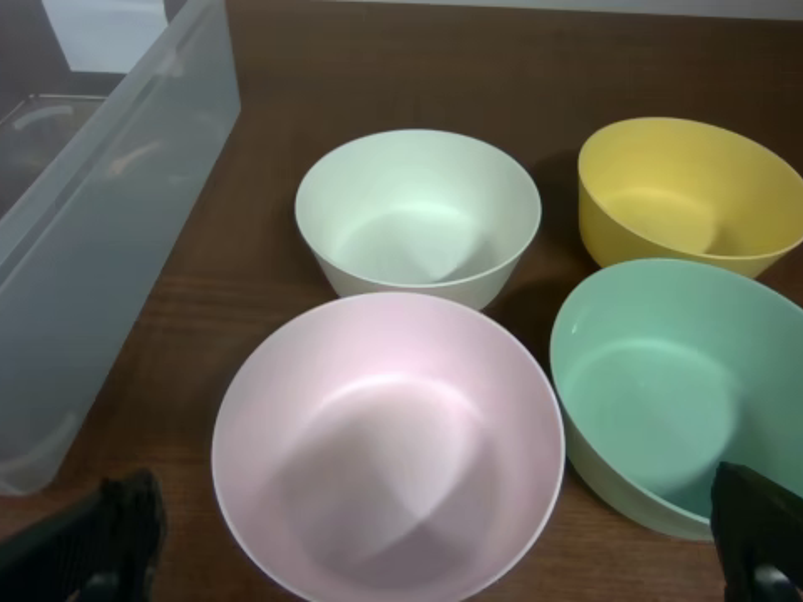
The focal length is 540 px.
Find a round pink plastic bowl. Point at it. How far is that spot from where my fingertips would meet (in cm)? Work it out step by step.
Where the fingertips would meet: pixel (423, 498), depth: about 9.5 cm
Round pink plastic bowl: pixel (388, 443), depth: about 22.7 cm
Forward = object depth - fingertip depth = 22.7 - 9.5 = 13.2 cm
Right of the fingertips: about -1.5 cm
Down from the fingertips: about 2.6 cm
Distance = sqrt(forward^2 + right^2 + down^2) = sqrt(13.2^2 + (-1.5)^2 + 2.6^2) = 13.5 cm
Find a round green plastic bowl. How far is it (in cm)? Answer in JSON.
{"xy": [705, 393], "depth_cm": 25.0}
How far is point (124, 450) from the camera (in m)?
0.227
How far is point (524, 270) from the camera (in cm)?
30.4
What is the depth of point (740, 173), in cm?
31.1
